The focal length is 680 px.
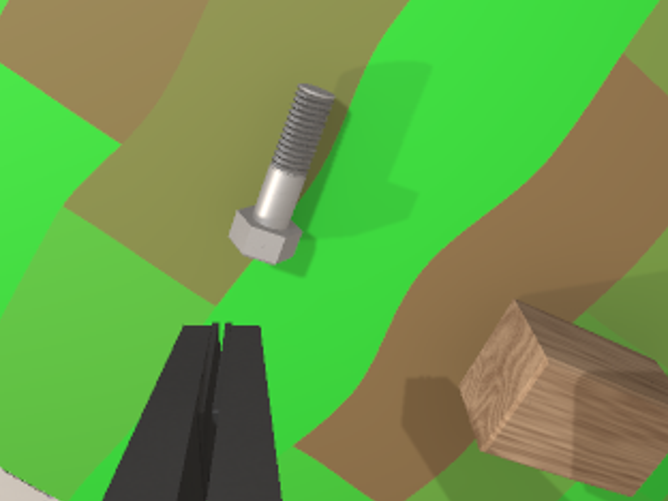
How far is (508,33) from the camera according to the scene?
199 millimetres

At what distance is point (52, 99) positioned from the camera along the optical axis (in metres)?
0.20

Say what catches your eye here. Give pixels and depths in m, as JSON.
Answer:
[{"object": "bolt", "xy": [283, 183], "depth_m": 0.200}, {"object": "block", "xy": [572, 401], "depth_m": 0.207}]

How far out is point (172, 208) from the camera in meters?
0.22

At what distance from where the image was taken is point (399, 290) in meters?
0.23

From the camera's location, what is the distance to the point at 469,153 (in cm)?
21.5
